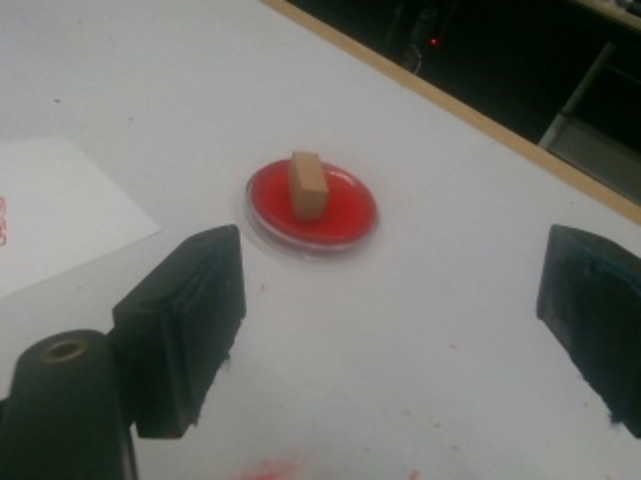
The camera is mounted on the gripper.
Q1. Range to the block @ (307,185)?
A1. 228 mm

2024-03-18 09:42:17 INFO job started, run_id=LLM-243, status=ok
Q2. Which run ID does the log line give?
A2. LLM-243

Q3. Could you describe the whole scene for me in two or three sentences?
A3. A small tan block rests on a round red disc with a clear rim, on a white tabletop with a wood-coloured edge. Two dark gripper fingers reach in from the left and right, and a sheet of white paper with some red marking lies at the left. There are reddish specks and smudges on the table, and the area beyond its edge is dark.

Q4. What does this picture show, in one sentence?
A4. It shows a robot gripper's view of a tan block sitting on a round red disc on a white table.

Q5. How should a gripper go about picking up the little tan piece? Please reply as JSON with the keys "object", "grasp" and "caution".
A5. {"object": "tan block", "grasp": "close the fingers gently on two opposite sides and lift straight up", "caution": "avoid knocking or dragging the red disc underneath"}

